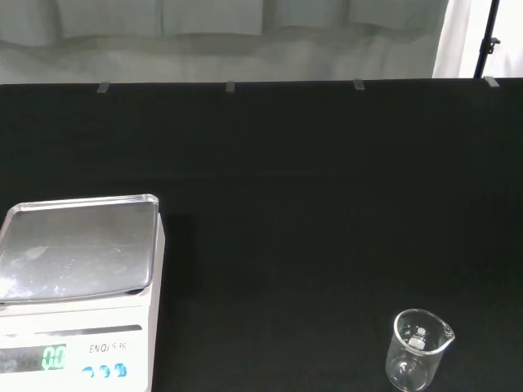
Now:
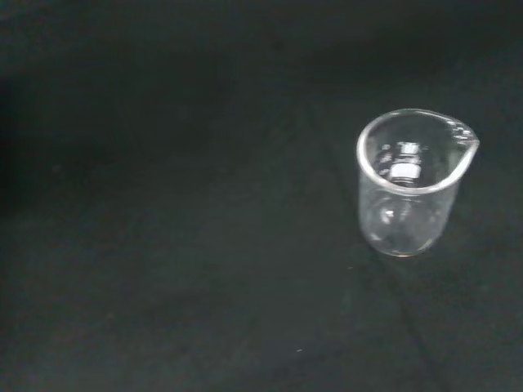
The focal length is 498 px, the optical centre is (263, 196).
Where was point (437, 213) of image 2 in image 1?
[429, 371]
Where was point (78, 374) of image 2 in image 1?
out of view
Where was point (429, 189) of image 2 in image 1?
[426, 352]
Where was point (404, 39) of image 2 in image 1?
[433, 266]
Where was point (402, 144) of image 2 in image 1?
[417, 328]
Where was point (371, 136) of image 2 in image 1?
[401, 318]
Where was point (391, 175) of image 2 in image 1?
[409, 343]
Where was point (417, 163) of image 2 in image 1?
[423, 340]
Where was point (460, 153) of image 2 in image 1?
[445, 340]
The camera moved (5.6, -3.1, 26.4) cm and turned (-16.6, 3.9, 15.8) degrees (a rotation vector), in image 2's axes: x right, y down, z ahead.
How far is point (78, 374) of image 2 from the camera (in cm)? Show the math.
In image 1: out of view, so can't triangulate
Depth: about 28.9 cm
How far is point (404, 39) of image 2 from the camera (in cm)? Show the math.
In image 1: (433, 266)
Lens distortion: small
Without the rotation = (433, 266) rotated by (16.6, -3.9, -15.8) degrees = (391, 78)
Disparity in y = 78 - 39 = 39 px
Pixels from centre = 78 - 196 = -118 px
Depth = (focal length * move down - pixels from centre * move ahead) / disparity = (498 * (-3.1) - (-118) * 26.4) / 39 = (-1543.8 - (-3115.2)) / 39 = 1571.4 / 39 = 40.3 cm
